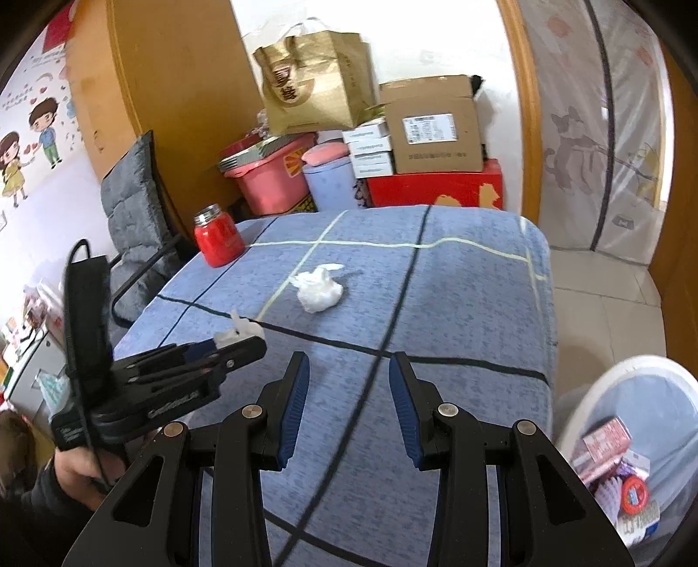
The range from the camera to the spot at pixel [436, 163] is 627 mm.
The spot at pixel [313, 63] sits 500 mm from the camera.
In this photo, of the spot at pixel [436, 288] and the spot at pixel [241, 91], the one closer to the camera is the spot at pixel [436, 288].
Depth comparison of the spot at pixel [433, 343] and the spot at pixel [566, 275]: the farther is the spot at pixel [566, 275].
From the lens, the spot at pixel [386, 448] is about 162 mm away.
The real-world distance between the spot at pixel [566, 275] and the spot at pixel [436, 163] is approximately 782 mm.
